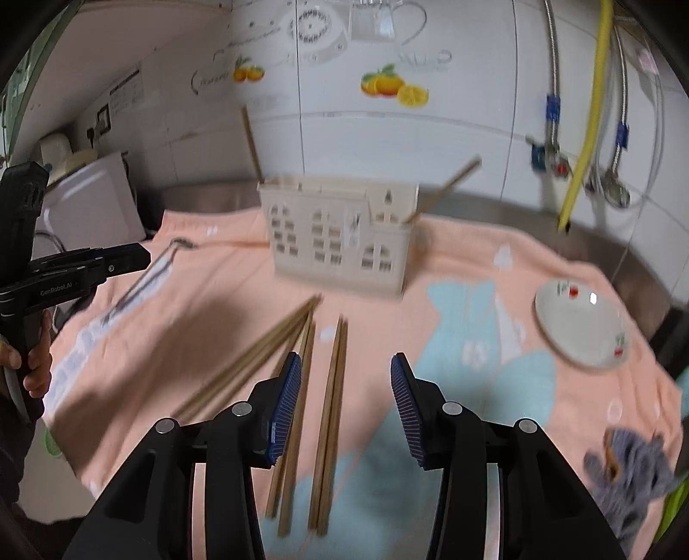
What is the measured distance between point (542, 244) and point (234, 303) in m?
0.489

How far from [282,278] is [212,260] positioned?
0.492ft

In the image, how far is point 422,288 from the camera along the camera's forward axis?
367 millimetres

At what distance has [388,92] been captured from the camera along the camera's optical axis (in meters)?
0.300

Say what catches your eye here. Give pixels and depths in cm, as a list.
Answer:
- caddy (340, 239): 30.7 cm

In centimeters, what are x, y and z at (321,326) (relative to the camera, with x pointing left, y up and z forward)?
(2.8, -4.1, 31.7)

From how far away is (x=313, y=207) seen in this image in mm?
290

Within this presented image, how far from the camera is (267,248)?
0.455m

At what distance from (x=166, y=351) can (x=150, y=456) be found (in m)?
0.287

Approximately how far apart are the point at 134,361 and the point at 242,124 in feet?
1.375

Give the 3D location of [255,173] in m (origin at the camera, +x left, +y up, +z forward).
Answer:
(0.165, 0.223, 0.439)

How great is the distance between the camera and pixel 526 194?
330 mm

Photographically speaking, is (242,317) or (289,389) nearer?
(289,389)

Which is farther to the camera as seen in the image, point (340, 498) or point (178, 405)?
point (178, 405)

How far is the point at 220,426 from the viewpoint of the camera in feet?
0.215

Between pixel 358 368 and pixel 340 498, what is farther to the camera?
pixel 358 368

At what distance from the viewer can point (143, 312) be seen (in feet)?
1.087

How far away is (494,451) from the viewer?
61 millimetres
